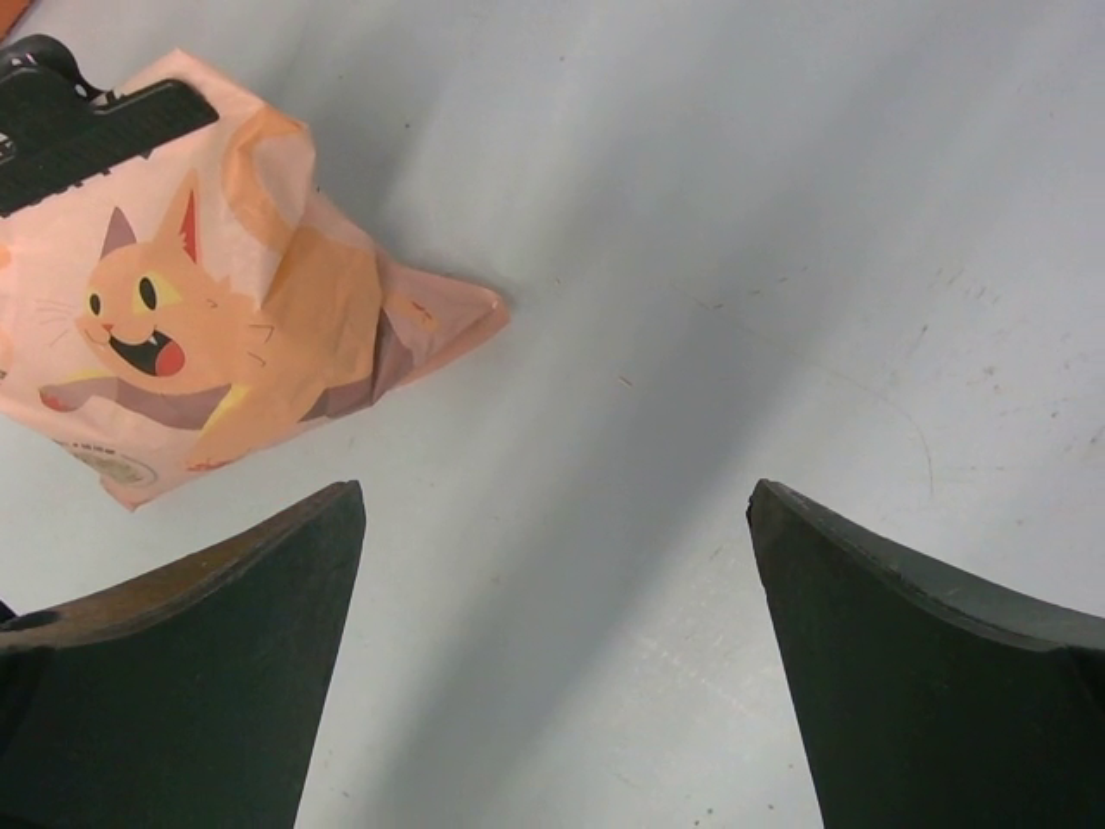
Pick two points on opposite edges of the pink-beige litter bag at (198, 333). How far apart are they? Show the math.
Real span ≈ 16.8 cm
Opposite edges: (86, 462), (320, 194)
Span in pixels = √((320 − 86)² + (462 − 194)²) = 356 px
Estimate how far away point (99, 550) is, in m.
0.417
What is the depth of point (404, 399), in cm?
38.0
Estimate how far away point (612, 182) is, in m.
0.361
